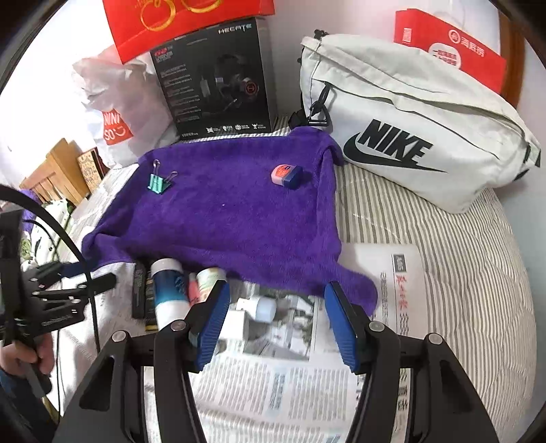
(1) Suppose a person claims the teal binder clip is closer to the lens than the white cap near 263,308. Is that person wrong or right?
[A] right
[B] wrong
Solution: [B]
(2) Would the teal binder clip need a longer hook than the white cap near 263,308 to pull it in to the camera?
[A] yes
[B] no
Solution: [A]
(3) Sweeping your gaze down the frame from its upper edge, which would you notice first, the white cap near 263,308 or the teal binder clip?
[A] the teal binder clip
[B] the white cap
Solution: [A]
